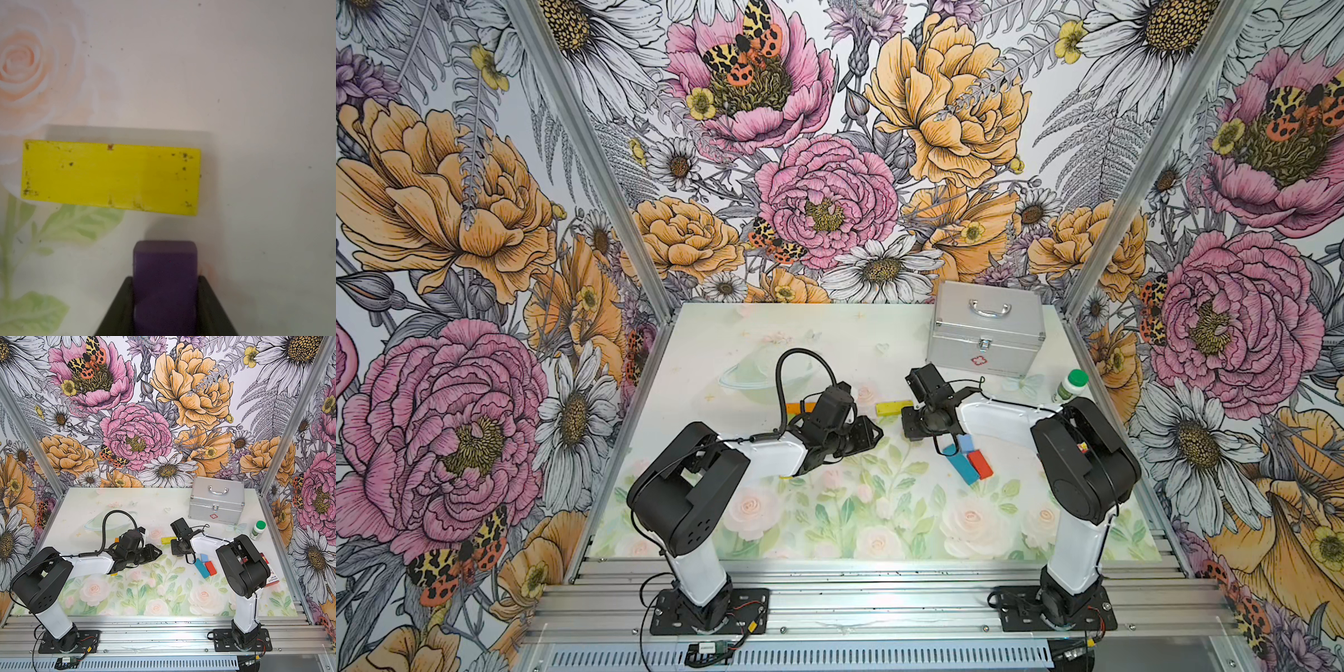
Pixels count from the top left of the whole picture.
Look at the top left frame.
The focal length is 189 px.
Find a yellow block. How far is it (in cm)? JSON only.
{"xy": [110, 178], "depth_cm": 8.9}
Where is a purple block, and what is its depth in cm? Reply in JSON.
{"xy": [165, 279], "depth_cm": 8.5}
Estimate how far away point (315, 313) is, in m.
0.092
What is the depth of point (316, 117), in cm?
9.0
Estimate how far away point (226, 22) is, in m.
0.095
